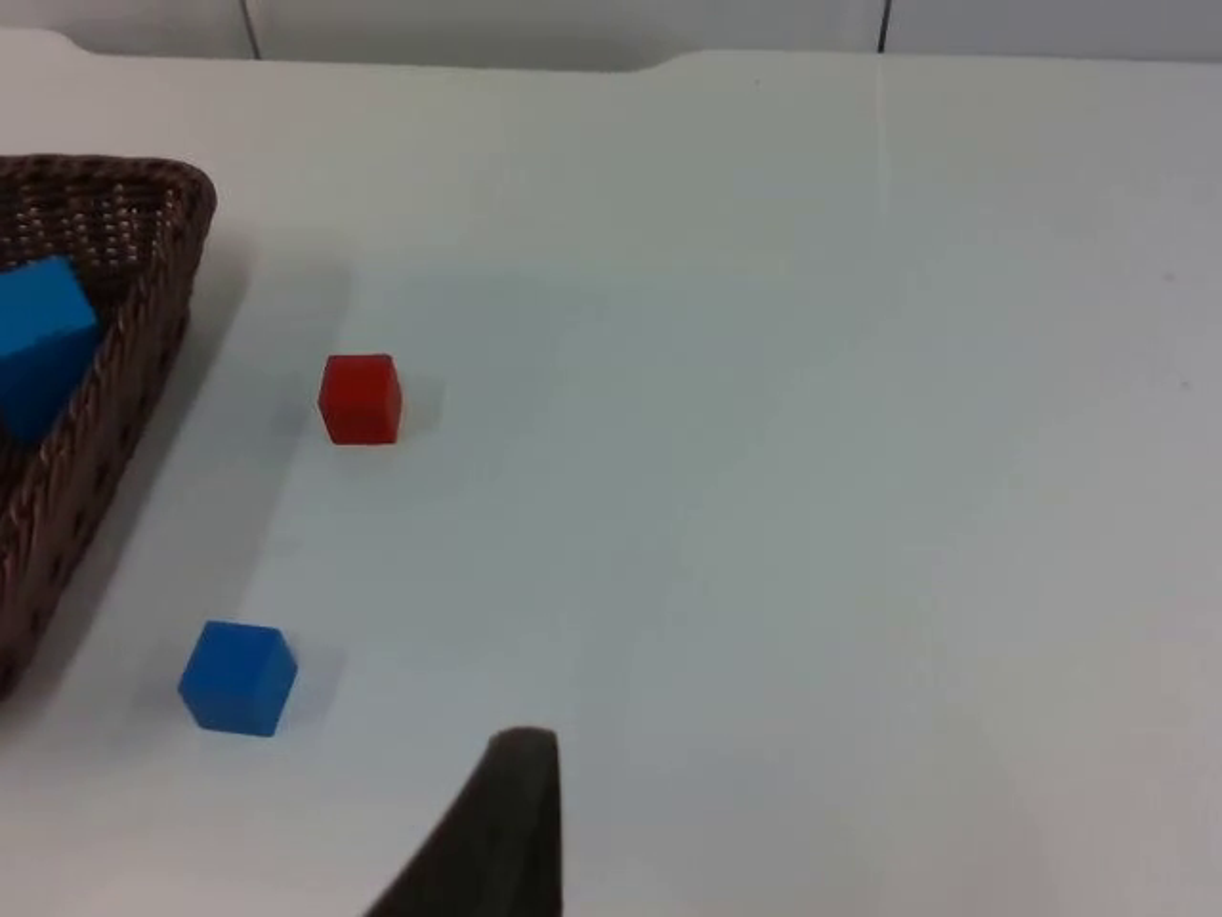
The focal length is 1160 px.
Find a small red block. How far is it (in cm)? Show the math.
Position in the image: (358, 396)
Opposite edges: (359, 354), (359, 446)
Span in pixels = 446 - 354 = 92 px
Physical span ≈ 4.1 cm
Depth = focal length × physical span / span in pixels = 1160 × 4.1 / 92 = 51.7 cm
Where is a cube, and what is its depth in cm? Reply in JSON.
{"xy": [35, 346], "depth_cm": 47.5}
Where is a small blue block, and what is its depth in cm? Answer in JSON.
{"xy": [239, 679], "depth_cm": 41.4}
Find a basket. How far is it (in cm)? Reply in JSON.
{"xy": [119, 392], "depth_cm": 46.3}
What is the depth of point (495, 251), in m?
0.61
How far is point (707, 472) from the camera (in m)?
0.51
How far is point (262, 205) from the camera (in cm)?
63.9
